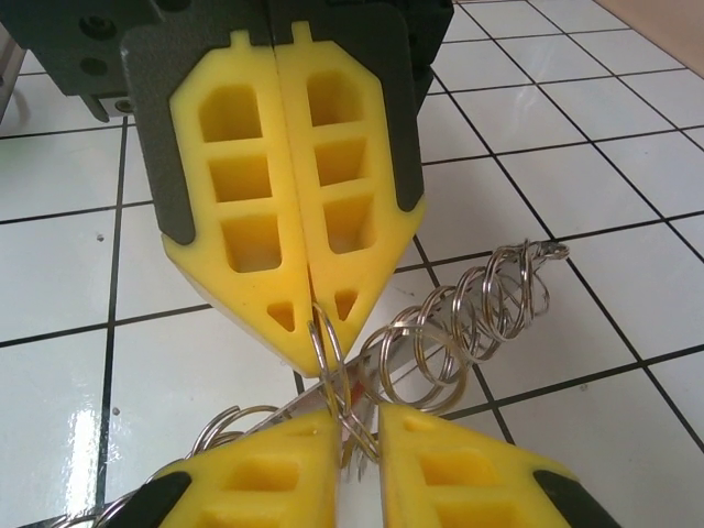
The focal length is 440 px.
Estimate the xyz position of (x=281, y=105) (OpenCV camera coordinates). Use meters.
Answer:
(-0.013, -0.031, 0.082)

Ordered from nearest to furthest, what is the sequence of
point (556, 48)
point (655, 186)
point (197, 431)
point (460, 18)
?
point (197, 431) → point (655, 186) → point (556, 48) → point (460, 18)

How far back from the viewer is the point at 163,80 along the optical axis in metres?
0.078

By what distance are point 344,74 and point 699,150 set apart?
45.3 centimetres

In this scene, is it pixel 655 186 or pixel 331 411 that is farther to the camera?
pixel 655 186

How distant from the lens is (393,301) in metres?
0.275

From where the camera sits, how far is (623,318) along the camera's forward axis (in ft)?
0.910

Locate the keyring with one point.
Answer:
(473, 319)

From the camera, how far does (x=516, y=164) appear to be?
367 millimetres

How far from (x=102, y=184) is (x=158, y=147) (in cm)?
29.2

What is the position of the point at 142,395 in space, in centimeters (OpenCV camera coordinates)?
(-11.1, 6.7, 23.0)

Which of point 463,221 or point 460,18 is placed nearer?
point 463,221

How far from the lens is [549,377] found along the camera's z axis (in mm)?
249

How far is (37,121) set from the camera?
36.6cm

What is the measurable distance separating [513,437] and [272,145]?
0.209m

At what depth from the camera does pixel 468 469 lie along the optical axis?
7.1cm

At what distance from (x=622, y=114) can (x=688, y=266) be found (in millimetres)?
193

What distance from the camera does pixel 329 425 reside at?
0.263 ft
